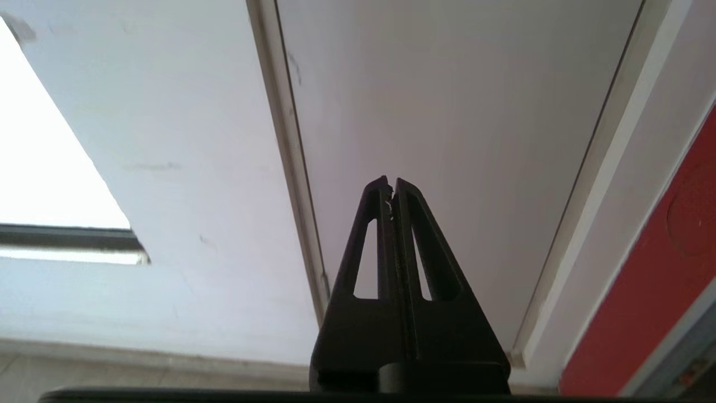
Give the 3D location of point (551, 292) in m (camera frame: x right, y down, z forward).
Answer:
(0.437, 0.193, 0.818)

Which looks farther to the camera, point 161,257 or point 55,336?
point 55,336

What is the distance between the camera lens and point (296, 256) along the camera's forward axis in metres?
0.821

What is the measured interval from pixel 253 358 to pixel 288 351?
5.13 inches

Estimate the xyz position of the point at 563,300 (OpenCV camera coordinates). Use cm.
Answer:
(45.6, 20.7, 80.4)

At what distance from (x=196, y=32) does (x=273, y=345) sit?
80.9 cm

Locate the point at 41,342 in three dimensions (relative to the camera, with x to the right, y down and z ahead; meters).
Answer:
(-1.069, 0.456, 1.214)

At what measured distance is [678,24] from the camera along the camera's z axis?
19.03 inches

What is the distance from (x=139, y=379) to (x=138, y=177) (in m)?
0.752

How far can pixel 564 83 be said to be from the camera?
22.52 inches

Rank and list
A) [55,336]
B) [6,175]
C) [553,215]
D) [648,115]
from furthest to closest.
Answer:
[55,336], [6,175], [553,215], [648,115]

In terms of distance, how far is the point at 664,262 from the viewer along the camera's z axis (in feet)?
1.995

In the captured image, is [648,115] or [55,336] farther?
[55,336]

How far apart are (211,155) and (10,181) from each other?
25.67 inches

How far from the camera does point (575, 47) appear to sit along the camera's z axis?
54.1cm

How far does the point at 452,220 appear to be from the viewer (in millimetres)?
750

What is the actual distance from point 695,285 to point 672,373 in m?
0.178

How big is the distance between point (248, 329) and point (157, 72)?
2.253ft

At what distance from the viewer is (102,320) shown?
1087 millimetres

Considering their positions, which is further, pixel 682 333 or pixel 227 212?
pixel 227 212

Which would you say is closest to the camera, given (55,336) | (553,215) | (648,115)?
(648,115)

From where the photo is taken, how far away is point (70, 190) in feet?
2.977

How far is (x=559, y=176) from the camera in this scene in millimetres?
664
